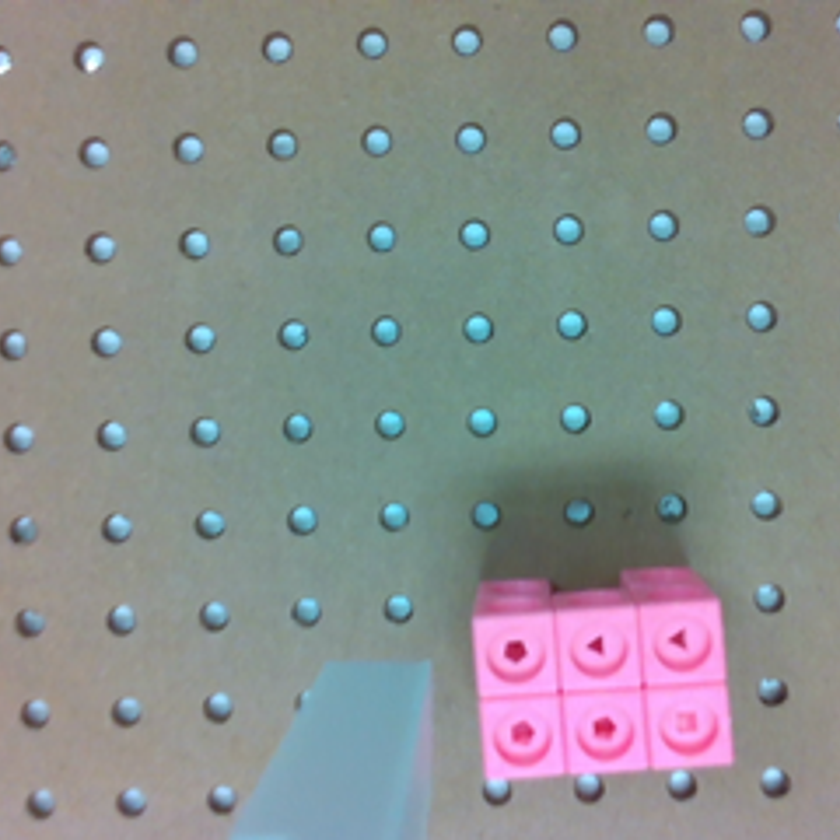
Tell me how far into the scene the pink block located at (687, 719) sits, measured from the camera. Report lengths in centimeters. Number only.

25.3

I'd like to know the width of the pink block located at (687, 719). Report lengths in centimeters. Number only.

1.9

